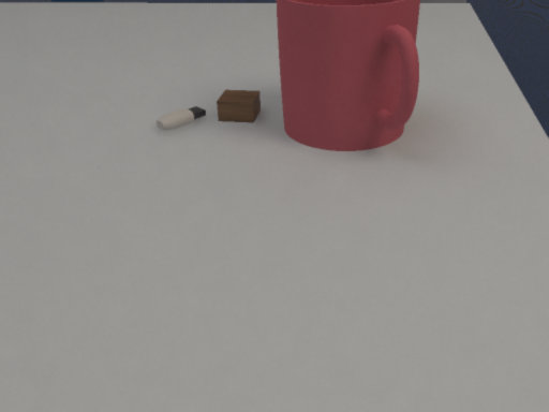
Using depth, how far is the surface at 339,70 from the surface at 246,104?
~9 centimeters
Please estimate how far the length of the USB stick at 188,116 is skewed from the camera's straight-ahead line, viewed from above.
~47 deg
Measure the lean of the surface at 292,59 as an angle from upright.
~2 deg
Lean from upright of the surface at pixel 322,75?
~2 deg
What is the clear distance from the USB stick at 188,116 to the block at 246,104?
~1 centimeter
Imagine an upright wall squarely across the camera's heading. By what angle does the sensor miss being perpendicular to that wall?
~60 deg
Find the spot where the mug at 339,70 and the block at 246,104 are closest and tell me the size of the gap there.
~2 centimeters
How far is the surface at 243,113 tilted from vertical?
~0 deg
